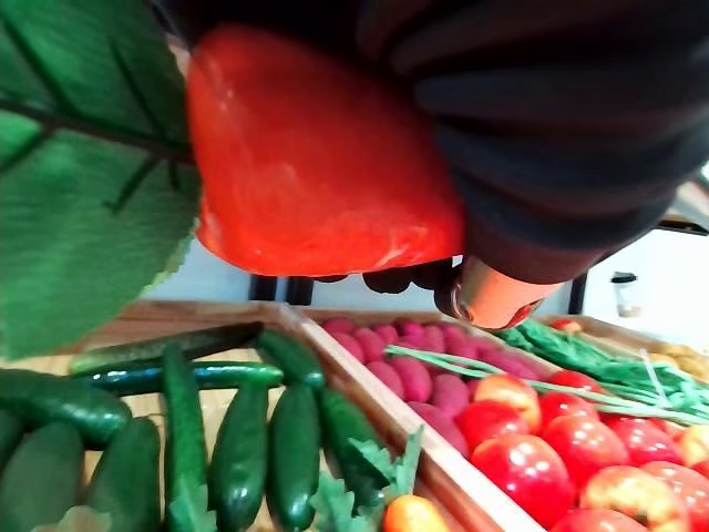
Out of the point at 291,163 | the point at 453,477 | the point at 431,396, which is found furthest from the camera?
the point at 431,396

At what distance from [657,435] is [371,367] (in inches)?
12.14

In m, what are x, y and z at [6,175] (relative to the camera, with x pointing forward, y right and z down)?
(0.066, -0.072, -0.020)

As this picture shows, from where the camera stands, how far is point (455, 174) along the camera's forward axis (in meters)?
0.085

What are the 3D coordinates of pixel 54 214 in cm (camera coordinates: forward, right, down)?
(7.6, -7.0, -1.4)

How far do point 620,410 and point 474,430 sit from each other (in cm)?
20.4

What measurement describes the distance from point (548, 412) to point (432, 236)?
15.15 inches

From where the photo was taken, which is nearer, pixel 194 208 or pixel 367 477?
pixel 194 208

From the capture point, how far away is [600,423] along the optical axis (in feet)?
1.092

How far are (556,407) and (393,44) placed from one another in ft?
1.440

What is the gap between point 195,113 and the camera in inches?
3.25

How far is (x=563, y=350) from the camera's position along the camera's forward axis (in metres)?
0.594

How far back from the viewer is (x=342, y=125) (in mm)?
88

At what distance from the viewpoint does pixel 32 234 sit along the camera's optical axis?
2.89 inches

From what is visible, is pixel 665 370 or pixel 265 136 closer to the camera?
pixel 265 136

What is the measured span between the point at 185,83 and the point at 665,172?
10.6 centimetres

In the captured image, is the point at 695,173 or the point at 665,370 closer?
the point at 695,173

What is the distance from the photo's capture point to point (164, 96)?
0.082 meters

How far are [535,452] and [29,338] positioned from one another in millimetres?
316

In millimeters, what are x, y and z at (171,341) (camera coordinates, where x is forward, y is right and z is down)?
(382, -219, 74)

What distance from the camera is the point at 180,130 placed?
0.088 m

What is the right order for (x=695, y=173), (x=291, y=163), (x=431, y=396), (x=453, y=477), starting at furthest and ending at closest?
(x=431, y=396)
(x=453, y=477)
(x=291, y=163)
(x=695, y=173)

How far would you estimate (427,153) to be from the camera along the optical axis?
8.9 cm
